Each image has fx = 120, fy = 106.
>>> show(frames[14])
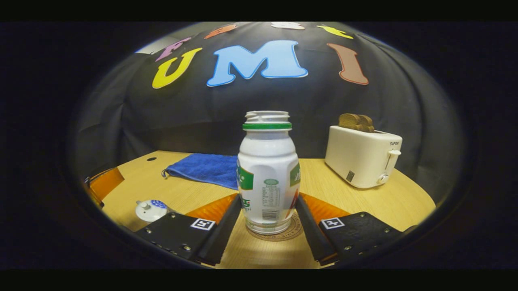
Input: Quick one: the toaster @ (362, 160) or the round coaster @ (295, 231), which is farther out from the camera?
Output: toaster
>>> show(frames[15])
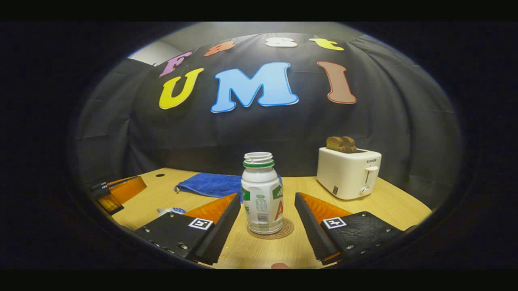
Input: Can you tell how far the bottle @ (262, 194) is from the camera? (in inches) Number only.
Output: 6.0
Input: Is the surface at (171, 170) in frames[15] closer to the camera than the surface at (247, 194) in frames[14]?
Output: no
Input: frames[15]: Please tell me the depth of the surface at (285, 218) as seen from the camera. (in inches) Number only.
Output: 8.8
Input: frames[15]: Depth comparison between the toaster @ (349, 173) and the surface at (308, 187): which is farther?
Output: surface at (308, 187)
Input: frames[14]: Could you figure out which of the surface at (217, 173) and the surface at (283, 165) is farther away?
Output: surface at (217, 173)
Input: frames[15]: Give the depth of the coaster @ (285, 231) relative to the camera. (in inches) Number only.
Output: 7.1
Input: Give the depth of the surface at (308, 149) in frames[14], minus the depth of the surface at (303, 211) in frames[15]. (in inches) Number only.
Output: 12.1
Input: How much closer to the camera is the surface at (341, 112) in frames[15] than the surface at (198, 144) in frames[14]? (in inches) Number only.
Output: 4.3
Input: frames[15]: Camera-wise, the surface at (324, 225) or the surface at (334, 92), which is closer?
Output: surface at (324, 225)
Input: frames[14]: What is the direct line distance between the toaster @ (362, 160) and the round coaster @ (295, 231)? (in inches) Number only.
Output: 8.1
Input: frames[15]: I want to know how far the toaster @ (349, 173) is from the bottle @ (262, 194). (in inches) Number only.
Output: 8.6
